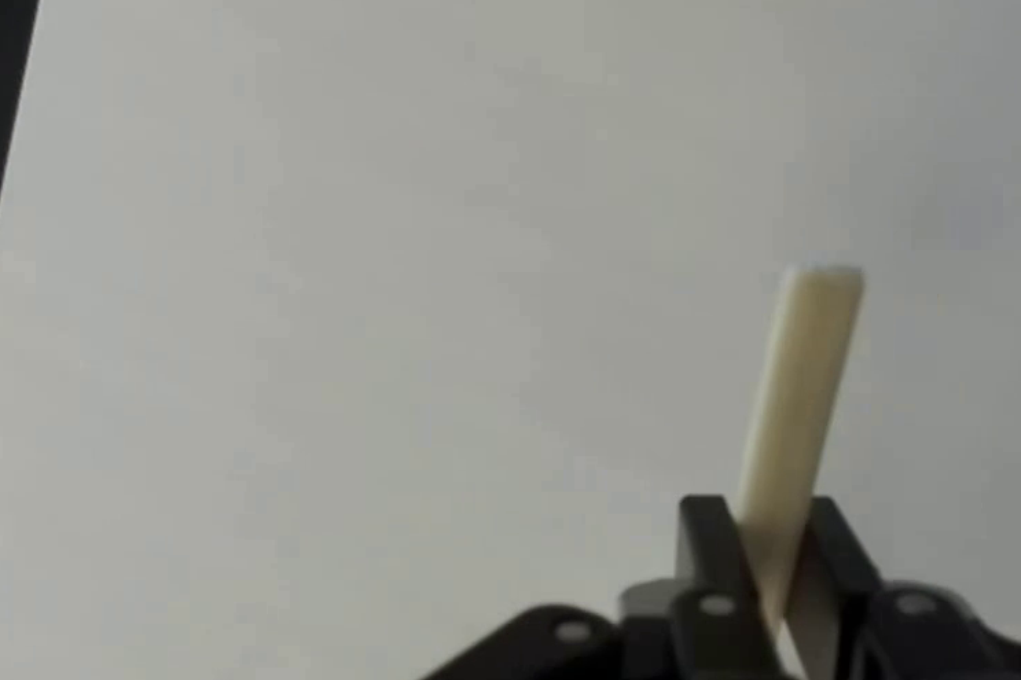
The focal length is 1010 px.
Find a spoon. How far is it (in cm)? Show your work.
Location: (801, 392)
Endpoints: (750, 434), (822, 451)
Size in the image = √((822 − 750)² + (451 − 434)²) = 74 px
Physical size ≈ 1.1 cm
Depth = focal length × physical size ÷ size in the image = 1010 × 1.1 ÷ 74 = 15.0 cm
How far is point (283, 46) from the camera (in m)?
0.21
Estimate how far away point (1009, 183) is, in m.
0.19
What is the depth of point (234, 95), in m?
0.22
